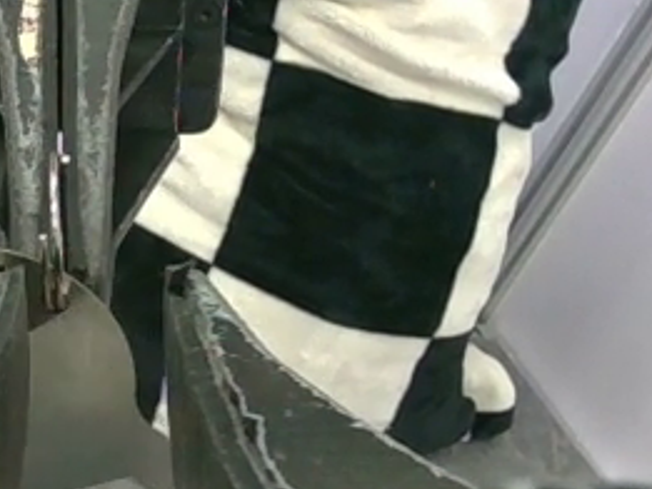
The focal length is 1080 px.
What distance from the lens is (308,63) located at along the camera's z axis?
638 mm

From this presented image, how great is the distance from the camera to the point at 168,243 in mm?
677

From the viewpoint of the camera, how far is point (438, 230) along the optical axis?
69.5cm

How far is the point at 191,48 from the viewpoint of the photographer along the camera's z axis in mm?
219

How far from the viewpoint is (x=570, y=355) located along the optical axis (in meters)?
1.03

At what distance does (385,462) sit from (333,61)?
564 millimetres

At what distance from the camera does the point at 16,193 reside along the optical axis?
0.16 meters

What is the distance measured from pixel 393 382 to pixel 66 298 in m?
0.60

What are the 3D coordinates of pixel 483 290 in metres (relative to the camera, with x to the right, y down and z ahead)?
(0.100, 0.029, 0.760)

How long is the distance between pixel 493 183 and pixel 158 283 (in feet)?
0.72

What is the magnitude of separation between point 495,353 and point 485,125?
1.362 ft

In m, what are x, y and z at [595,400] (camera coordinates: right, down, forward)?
(0.224, 0.132, 1.004)

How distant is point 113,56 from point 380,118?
19.44 inches

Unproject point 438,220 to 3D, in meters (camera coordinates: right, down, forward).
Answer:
(0.065, -0.016, 0.693)

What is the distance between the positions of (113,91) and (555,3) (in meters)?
0.56

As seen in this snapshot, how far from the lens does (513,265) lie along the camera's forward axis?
1.09 meters

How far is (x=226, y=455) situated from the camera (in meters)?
0.09

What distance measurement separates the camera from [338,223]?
0.67 m
